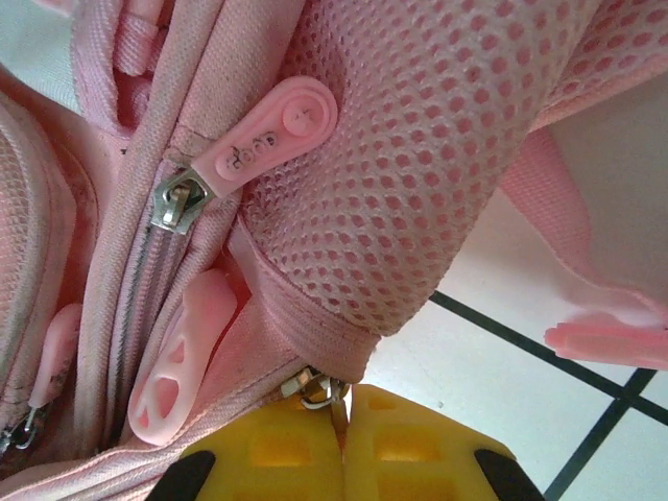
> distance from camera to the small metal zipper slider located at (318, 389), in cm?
8.0 cm
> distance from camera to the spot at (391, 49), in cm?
6.4 cm
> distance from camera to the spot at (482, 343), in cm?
12.4 cm
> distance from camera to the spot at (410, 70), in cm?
6.2 cm
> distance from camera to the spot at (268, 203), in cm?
8.2 cm
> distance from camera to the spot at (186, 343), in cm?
8.1 cm
